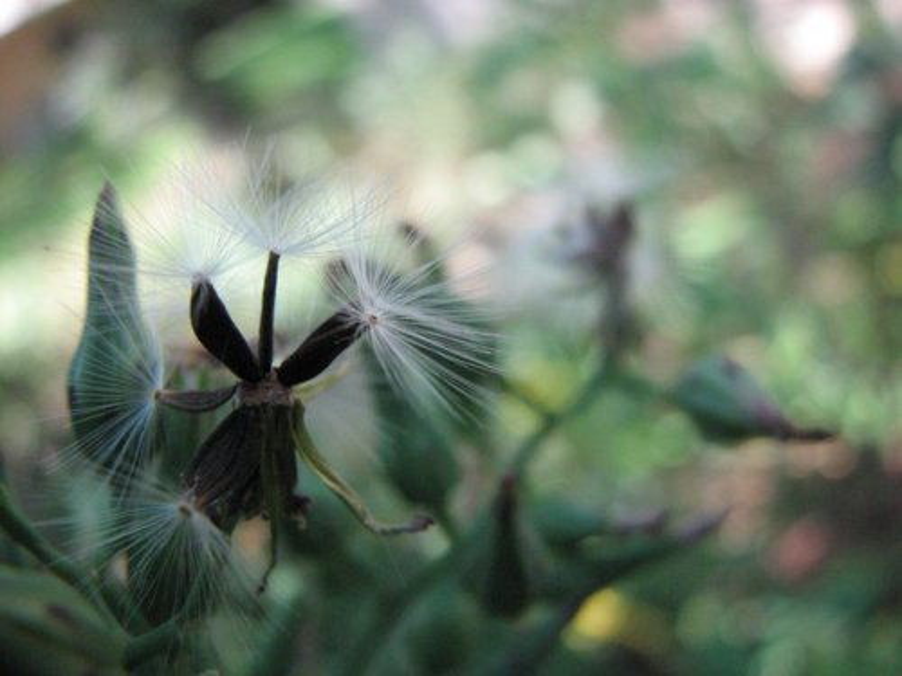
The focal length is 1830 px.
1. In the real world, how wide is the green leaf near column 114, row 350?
0.3 centimetres.
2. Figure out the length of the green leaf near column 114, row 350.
1.2 centimetres.
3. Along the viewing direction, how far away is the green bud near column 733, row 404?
9.2 centimetres.
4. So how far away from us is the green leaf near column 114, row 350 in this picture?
7.7 centimetres.
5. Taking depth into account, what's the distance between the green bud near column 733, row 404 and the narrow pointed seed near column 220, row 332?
3.1 centimetres.
